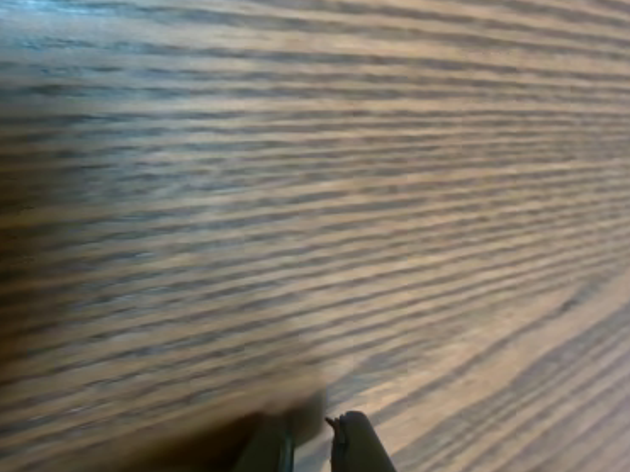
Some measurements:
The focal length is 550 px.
(1) Compute the norm of the vector from the surface at <51, 347> to the surface at <63, 423>. Give it in centimeters. Round it. Don't use digits.
Solution: one centimetre
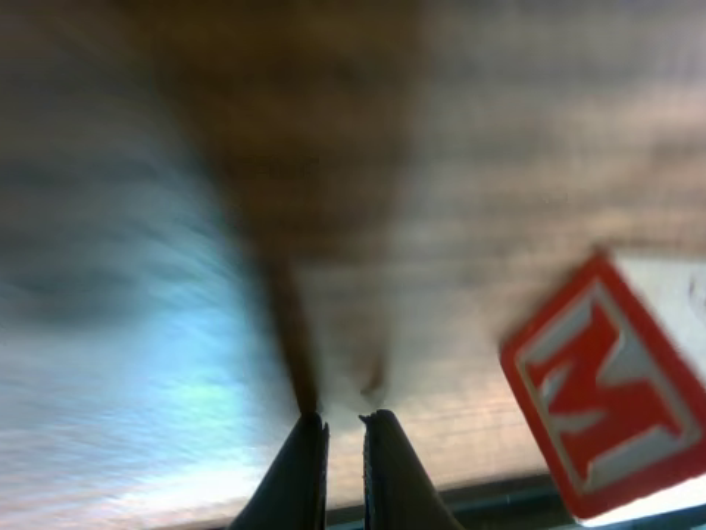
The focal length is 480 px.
(2) Compute the norm of the vector from the surface at <596, 367> to the surface at <362, 323>. Give it in centimeters. Round it. Don't use digits.
Solution: three centimetres
